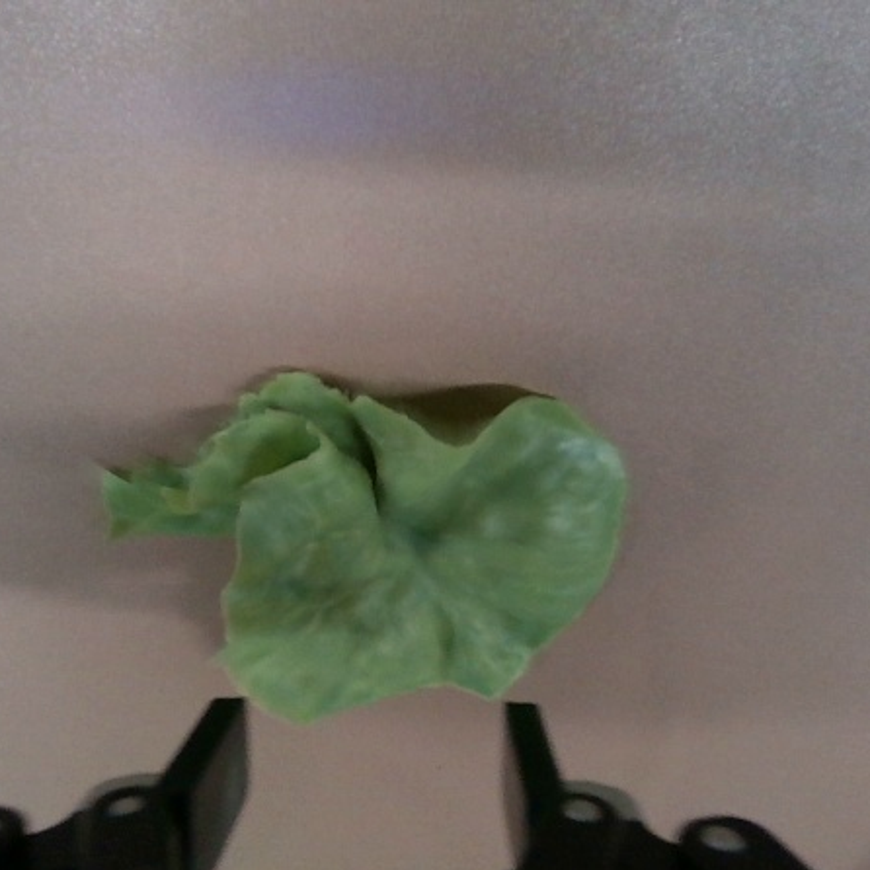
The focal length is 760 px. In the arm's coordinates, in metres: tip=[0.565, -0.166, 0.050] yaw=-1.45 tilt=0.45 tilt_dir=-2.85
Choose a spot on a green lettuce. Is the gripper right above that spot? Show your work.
Green lettuce: at (395, 547)
Going straight down, the gripper lands at: (369, 652)
Error right in the image ≈ 0.007 m
Error up in the image ≈ 0.027 m
Image right, in the arm's axes = (cos(yaw), sin(yaw)) = (cos(-1.45), sin(-1.45)) = (0.121, -0.993)
Image up, in the arm's axes = (-sin(yaw), cos(yaw)) = (0.993, 0.121)
Move = error right · image right + error up · image up = 0.007 · (0.121, -0.993) + 0.027 · (0.993, 0.121) = (0.028, -0.004) m
Goal = tip + move = (0.565, -0.166) + (0.028, -0.004) = (0.593, -0.170) m
Distance to move = √(0.028² + (-0.004)²) = 0.028 m
Lined up (within 0.02 m)? 0.028 ≥ 0.02, so no
